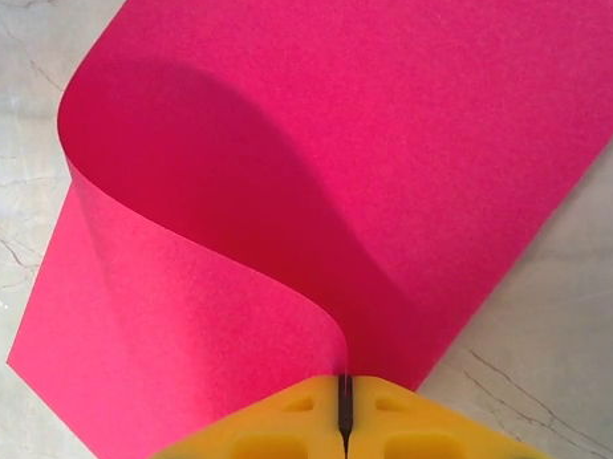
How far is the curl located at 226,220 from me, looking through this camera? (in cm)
about 10.8 centimetres
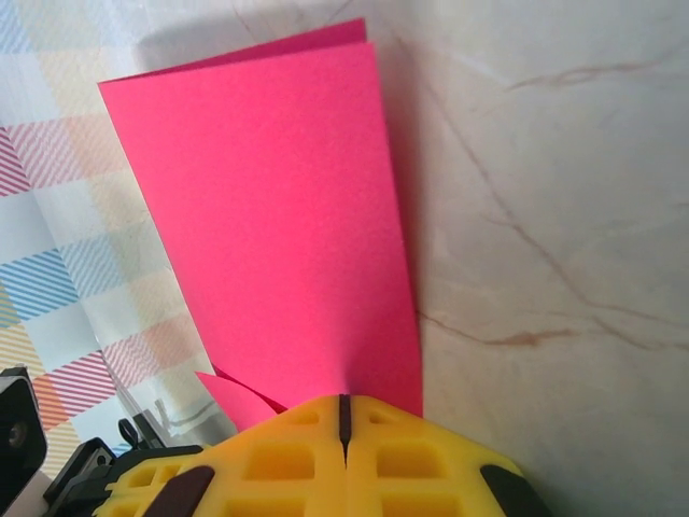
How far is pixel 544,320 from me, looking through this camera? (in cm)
about 5.2 centimetres
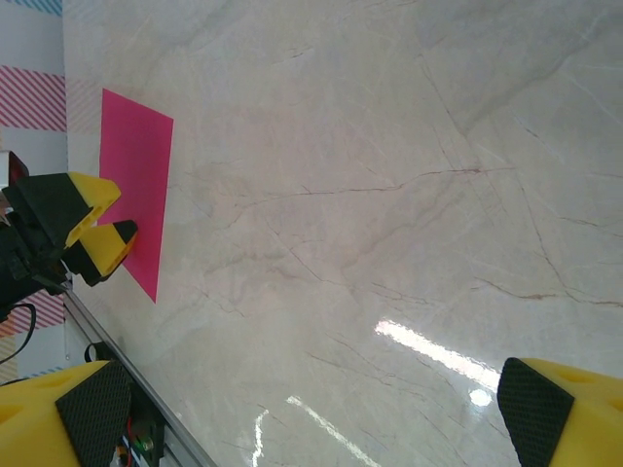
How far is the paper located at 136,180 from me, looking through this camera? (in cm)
about 40.6 centimetres
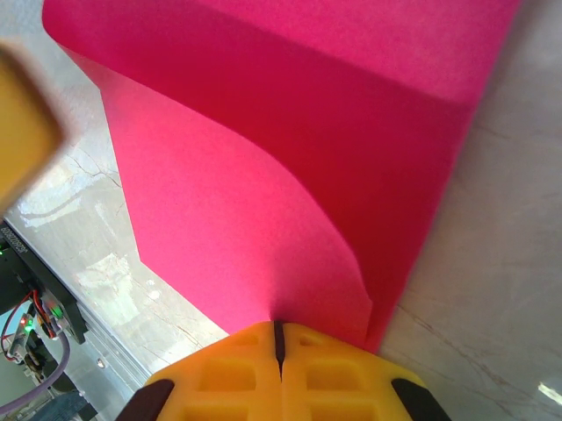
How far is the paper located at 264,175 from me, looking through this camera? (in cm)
about 6.9 centimetres
